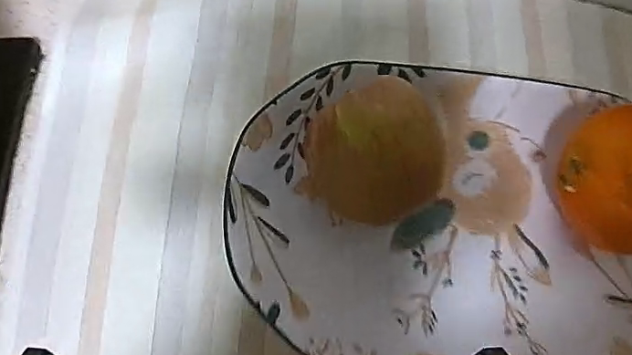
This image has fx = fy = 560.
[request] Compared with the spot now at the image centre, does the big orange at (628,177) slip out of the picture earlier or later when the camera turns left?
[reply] Earlier
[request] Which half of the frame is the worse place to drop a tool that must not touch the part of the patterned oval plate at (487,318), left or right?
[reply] Right
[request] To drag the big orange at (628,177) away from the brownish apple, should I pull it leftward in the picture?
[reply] No
